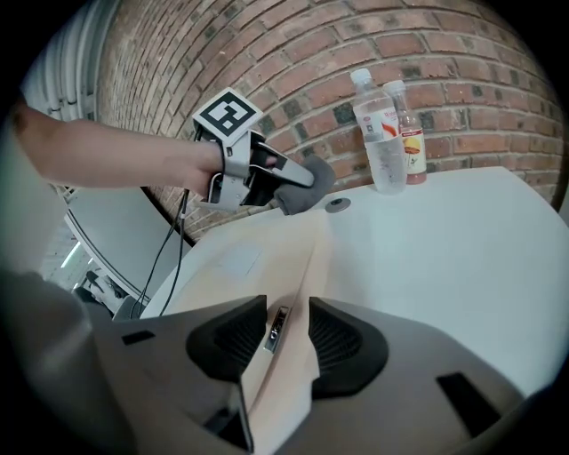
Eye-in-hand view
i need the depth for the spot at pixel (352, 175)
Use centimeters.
Estimated at 30.9 centimeters.
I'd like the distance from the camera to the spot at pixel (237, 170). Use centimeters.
Depth: 15.3 centimeters.
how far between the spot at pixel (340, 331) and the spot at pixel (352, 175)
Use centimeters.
Roughly 34.4 centimeters in a straight line.
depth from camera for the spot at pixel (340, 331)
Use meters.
It's 0.067 meters away.
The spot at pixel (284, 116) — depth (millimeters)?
The depth is 264 millimeters.
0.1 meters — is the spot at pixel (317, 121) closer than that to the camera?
no
